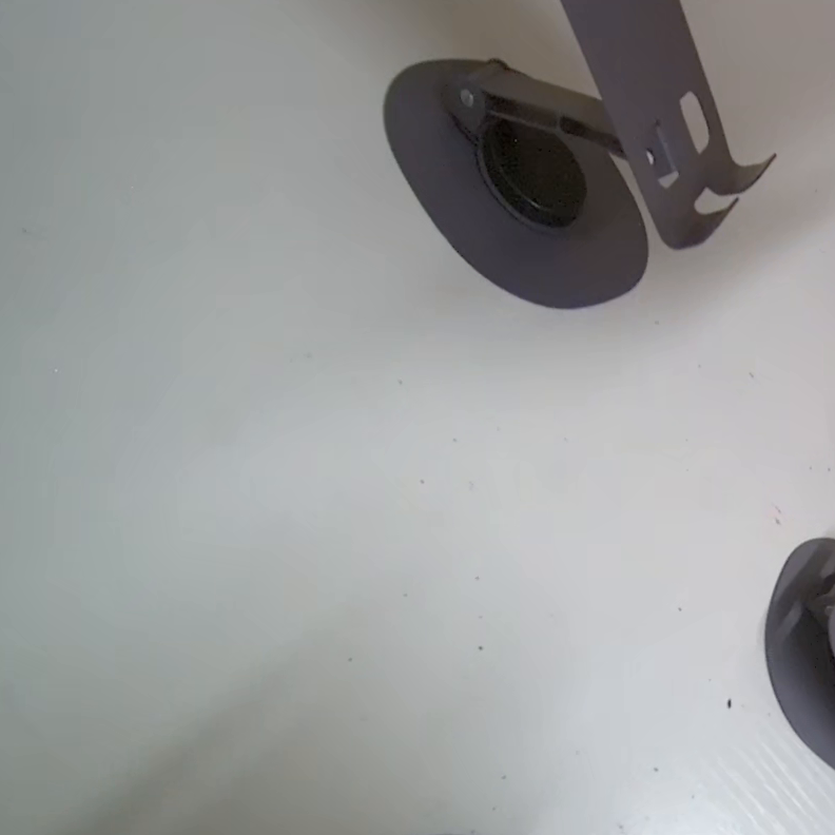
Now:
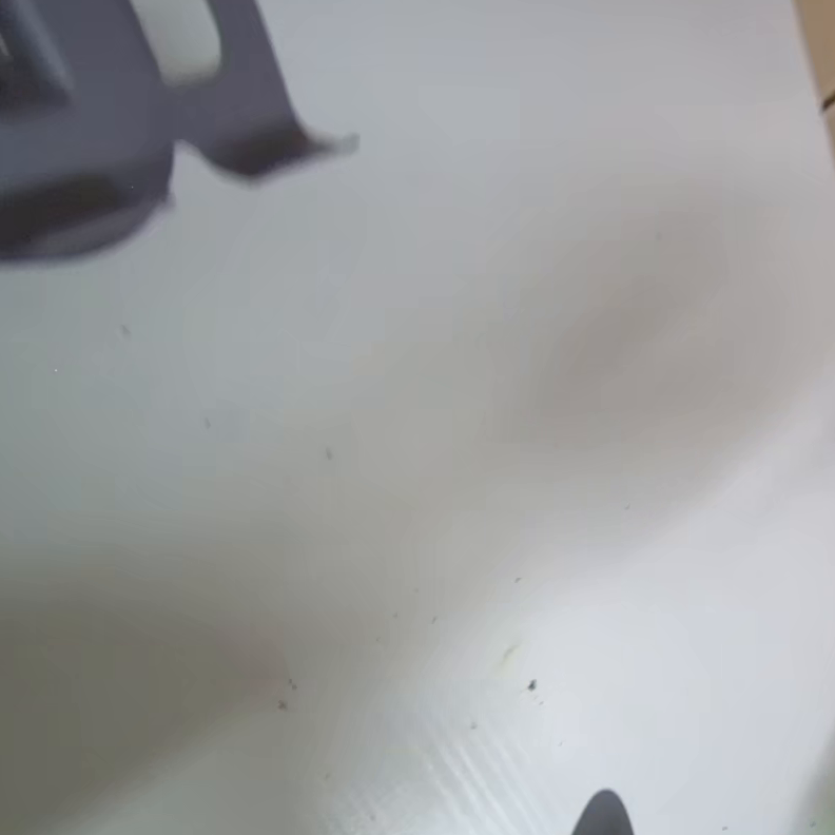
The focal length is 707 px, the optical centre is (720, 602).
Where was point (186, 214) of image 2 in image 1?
[659, 255]
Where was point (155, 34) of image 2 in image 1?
[692, 135]
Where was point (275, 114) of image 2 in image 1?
[730, 161]
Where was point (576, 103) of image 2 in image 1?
[794, 127]
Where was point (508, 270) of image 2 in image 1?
[796, 245]
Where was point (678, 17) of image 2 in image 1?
[827, 44]
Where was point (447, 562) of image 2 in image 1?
[825, 433]
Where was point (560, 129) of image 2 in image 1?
[792, 146]
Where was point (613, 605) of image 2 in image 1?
out of view
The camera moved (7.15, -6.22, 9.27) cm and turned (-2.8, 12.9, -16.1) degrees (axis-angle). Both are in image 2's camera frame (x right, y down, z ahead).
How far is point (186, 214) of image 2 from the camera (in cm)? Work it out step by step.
Same point in image 1: (659, 255)
Lens distortion: small, but non-square pixels can throw off triangulation
Depth ≈ 15.0 cm
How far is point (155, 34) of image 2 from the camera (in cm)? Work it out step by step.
Same point in image 1: (692, 135)
Lens distortion: small, but non-square pixels can throw off triangulation
Depth ≈ 10.9 cm
